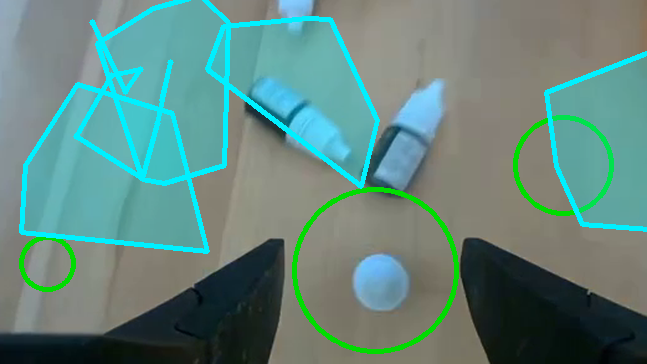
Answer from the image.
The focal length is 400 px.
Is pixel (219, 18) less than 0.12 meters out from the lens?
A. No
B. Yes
A. No

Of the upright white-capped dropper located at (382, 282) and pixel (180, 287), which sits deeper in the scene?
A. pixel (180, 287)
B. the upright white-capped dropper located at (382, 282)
A. pixel (180, 287)

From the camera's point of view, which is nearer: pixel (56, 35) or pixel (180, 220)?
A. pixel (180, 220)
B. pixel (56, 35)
A. pixel (180, 220)

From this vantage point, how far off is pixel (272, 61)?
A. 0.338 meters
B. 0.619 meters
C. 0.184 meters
C. 0.184 meters

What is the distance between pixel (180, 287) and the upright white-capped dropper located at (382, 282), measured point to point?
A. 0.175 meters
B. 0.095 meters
B. 0.095 meters

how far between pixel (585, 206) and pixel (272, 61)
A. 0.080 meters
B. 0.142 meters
B. 0.142 meters

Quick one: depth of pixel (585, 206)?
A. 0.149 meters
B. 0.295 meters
A. 0.149 meters

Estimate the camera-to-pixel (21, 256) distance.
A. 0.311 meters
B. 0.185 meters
B. 0.185 meters

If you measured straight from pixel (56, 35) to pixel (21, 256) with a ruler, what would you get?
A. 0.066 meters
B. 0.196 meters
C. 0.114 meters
C. 0.114 meters

